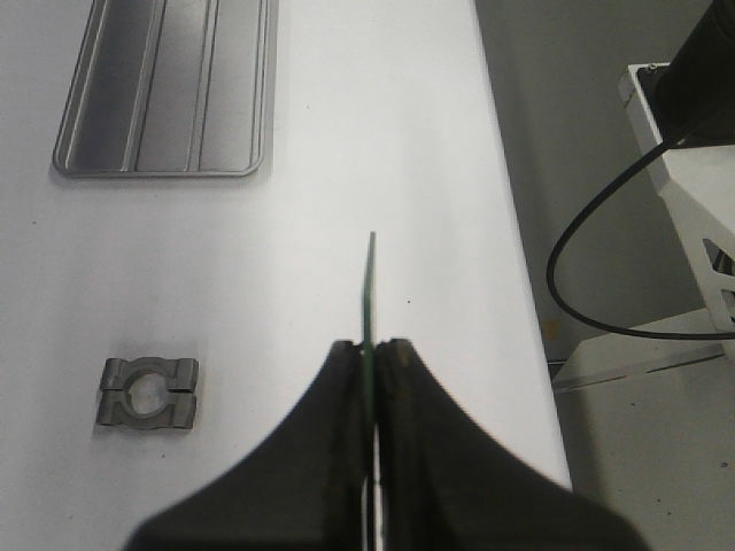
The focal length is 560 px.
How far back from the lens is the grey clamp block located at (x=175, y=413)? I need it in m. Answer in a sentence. The grey clamp block located at (x=175, y=413) has a depth from the camera of 0.316 m.
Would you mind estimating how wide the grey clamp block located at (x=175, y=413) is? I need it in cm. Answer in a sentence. The estimated width of the grey clamp block located at (x=175, y=413) is 5.1 cm.
